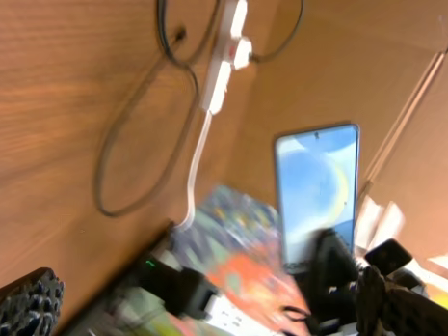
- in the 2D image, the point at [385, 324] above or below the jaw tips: Below
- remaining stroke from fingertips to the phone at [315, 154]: 18 centimeters
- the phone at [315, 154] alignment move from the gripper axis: Right: 9 centimeters, then down: 3 centimeters
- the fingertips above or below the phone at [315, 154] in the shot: Below
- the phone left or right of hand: Right
